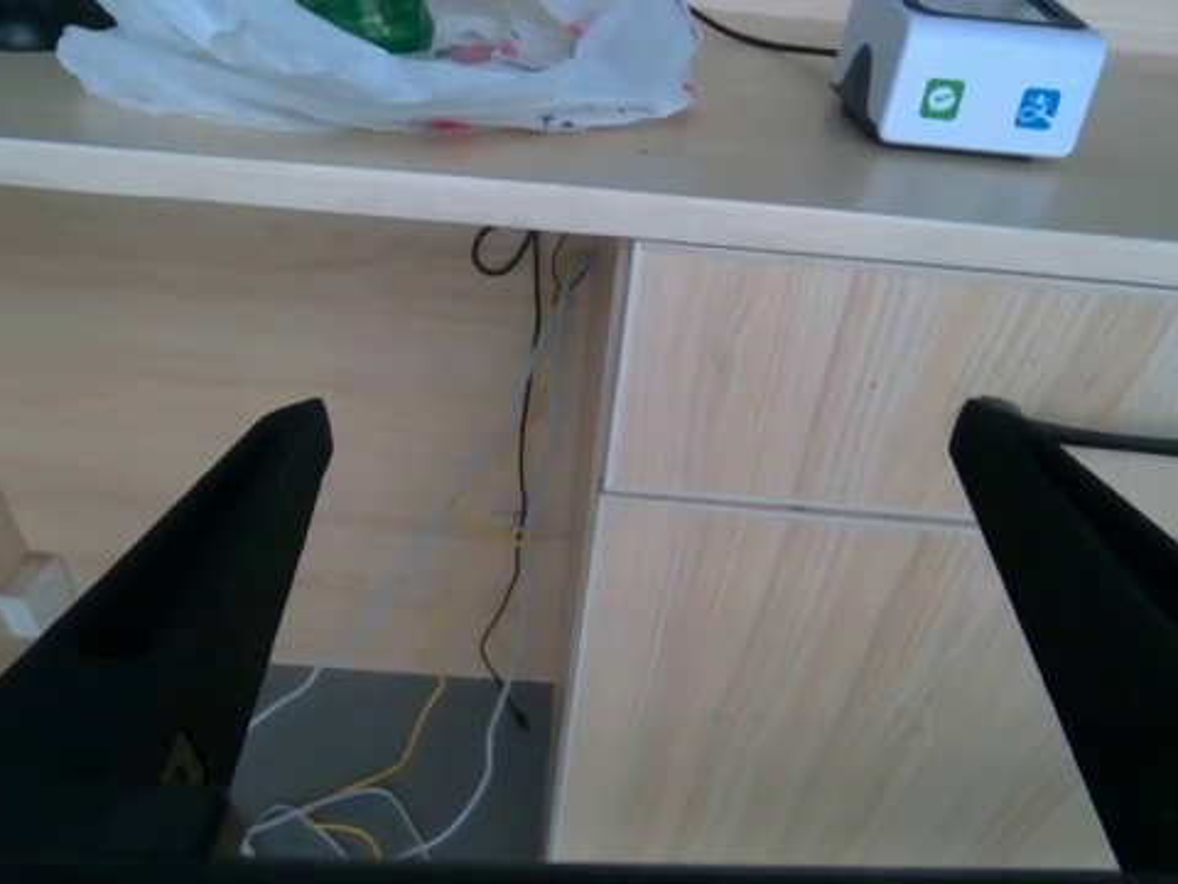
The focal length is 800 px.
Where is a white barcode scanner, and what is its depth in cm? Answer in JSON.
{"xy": [968, 74], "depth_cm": 35.7}
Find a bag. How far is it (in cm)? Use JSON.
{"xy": [312, 87], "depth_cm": 30.4}
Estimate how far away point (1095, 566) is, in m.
0.093
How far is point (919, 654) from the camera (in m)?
0.464
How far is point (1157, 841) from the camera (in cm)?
8.2
